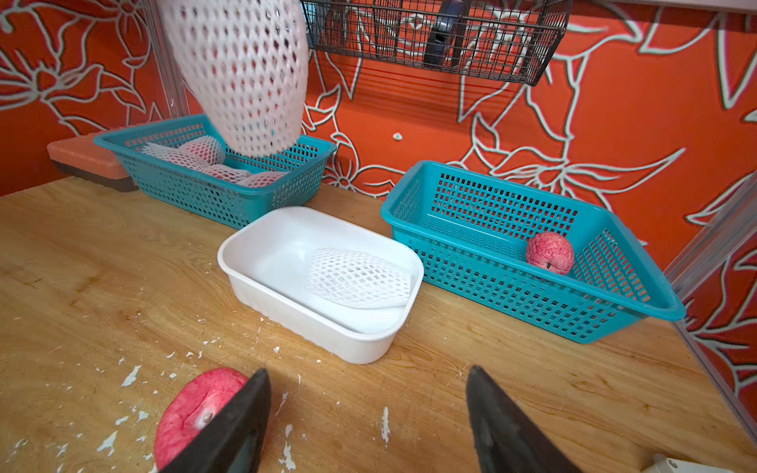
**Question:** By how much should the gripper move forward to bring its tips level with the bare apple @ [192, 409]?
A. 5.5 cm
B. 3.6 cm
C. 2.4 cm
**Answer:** A.

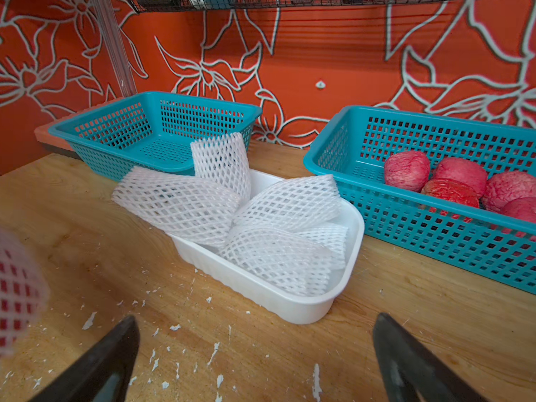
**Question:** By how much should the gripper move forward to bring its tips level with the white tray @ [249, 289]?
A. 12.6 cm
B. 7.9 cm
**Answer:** A.

